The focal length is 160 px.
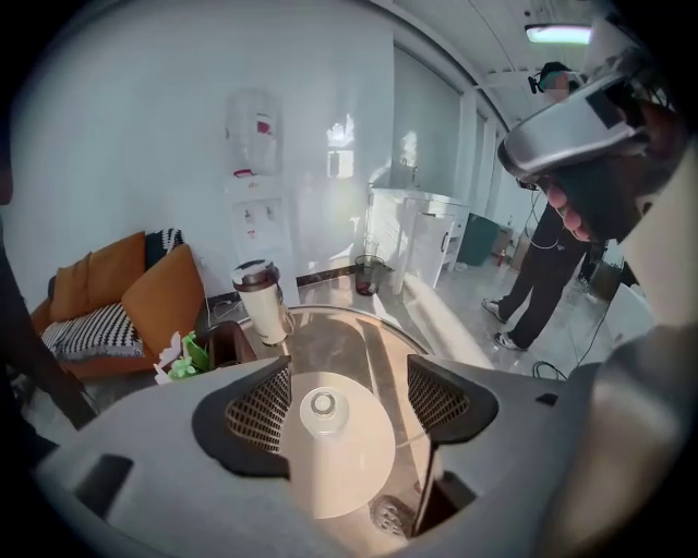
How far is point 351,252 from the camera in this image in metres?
1.521

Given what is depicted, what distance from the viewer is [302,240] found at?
4.076ft

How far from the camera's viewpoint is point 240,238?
74.9 cm

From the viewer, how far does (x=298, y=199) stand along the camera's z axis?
1.085 meters

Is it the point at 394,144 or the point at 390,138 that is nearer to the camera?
the point at 390,138

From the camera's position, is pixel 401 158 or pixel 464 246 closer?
pixel 401 158

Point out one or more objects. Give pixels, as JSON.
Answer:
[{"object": "container", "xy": [324, 411]}, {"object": "table", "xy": [366, 338]}]

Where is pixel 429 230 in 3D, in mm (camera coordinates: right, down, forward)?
(519, -305, 984)

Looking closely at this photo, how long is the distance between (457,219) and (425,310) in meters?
0.929

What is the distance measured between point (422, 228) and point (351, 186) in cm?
65.2

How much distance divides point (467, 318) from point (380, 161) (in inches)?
58.13

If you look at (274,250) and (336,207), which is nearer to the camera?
(274,250)

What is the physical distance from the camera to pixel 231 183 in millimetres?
614

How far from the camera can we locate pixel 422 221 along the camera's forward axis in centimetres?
101.6

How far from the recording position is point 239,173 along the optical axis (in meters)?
0.663

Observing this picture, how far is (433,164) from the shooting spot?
170.5 centimetres

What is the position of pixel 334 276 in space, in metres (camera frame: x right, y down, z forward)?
(-0.139, -0.011, 1.536)

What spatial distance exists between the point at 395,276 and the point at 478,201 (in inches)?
116.43
